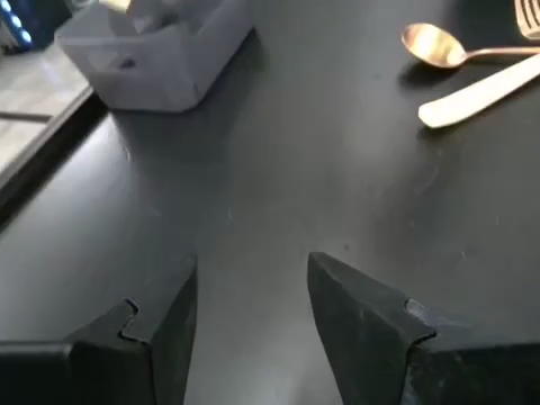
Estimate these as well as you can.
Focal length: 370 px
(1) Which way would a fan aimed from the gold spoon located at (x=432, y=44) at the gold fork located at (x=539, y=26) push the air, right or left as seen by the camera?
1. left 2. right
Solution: 2
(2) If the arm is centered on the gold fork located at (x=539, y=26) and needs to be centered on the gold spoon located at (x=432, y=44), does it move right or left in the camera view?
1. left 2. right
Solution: 1
